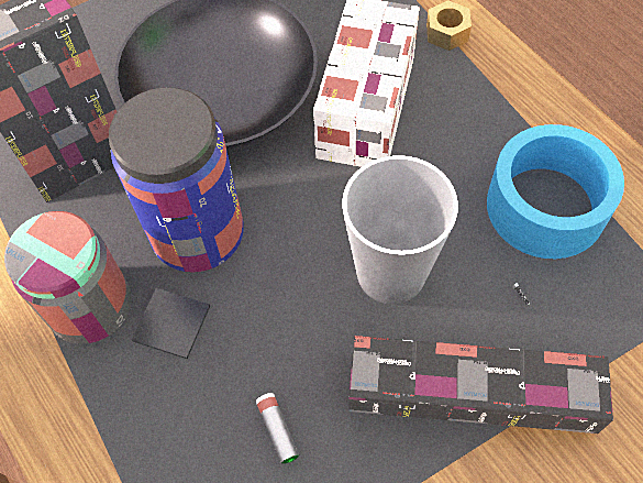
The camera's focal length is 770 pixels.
Depth estimate for the tile seen at (170,322), please. Report lengths in centimetres.
Around 60.9 centimeters.
Depth order question: does the jar seen at (68,276) come after the box seen at (365,81) going away from the camera?
Nope.
What's the range from the camera to the point at (239,155) (centimetres)?
Around 68.7 centimeters.
Estimate depth: the point at (563,118). Report lengths in centimetres.
Around 69.9 centimeters.
What distance separates the point at (503,221) from the camera (centimetres)?
Around 62.3 centimeters.
Which of the point at (120,140) or the point at (120,243) is the shorter distance from the camera?
The point at (120,140).
How far back from the lens is the point at (14,302) (centimetres)?
Around 62.7 centimeters.
